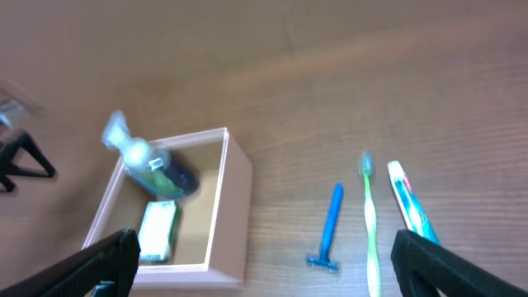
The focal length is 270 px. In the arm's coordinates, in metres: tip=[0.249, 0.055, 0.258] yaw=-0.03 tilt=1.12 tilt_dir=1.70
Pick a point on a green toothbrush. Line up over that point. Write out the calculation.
Green toothbrush: at (365, 161)
Going straight down, the gripper lands: below the image
Offset right in the image ≈ 0.073 m
Offset up in the image ≈ 0.189 m
Image right, in the arm's axes = (cos(yaw), sin(yaw)) = (cos(-0.03), sin(-0.03)) = (1.000, -0.030)
Image up, in the arm's axes = (-sin(yaw), cos(yaw)) = (0.030, 1.000)
Move = offset right · image right + offset up · image up = 0.073 · (1.000, -0.030) + 0.189 · (0.030, 1.000) = (0.079, 0.187) m
Goal = tip + move = (0.249, 0.055) + (0.079, 0.187) = (0.328, 0.242) m
Length of the move = √(0.079² + 0.187²) = 0.203 m
Lined up already (within 0.02 m)? 0.203 ≥ 0.02, so no
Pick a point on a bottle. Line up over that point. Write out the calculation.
Bottle: at (154, 169)
Going straight down, the gripper lands: below the image
Offset right in the image ≈ -0.225 m
Offset up in the image ≈ 0.187 m
Image right, in the arm's axes = (cos(yaw), sin(yaw)) = (cos(-0.03), sin(-0.03)) = (1.000, -0.030)
Image up, in the arm's axes = (-sin(yaw), cos(yaw)) = (0.030, 1.000)
Move = offset right · image right + offset up · image up = -0.225 · (1.000, -0.030) + 0.187 · (0.030, 1.000) = (-0.219, 0.194) m
Goal = tip + move = (0.249, 0.055) + (-0.219, 0.194) = (0.030, 0.249) m
Length of the move = √((-0.219)² + 0.194²) = 0.293 m
Lined up already (within 0.02 m)? 0.293 ≥ 0.02, so no
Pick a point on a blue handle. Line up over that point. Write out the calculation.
Blue handle: at (332, 217)
Going straight down, the gripper lands: below the image
Offset right in the image ≈ 0.016 m
Offset up in the image ≈ 0.117 m
Image right, in the arm's axes = (cos(yaw), sin(yaw)) = (cos(-0.03), sin(-0.03)) = (1.000, -0.030)
Image up, in the arm's axes = (-sin(yaw), cos(yaw)) = (0.030, 1.000)
Move = offset right · image right + offset up · image up = 0.016 · (1.000, -0.030) + 0.117 · (0.030, 1.000) = (0.020, 0.117) m
Goal = tip + move = (0.249, 0.055) + (0.020, 0.117) = (0.269, 0.172) m
Length of the move = √(0.020² + 0.117²) = 0.119 m
Lined up already (within 0.02 m)? 0.119 ≥ 0.02, so no
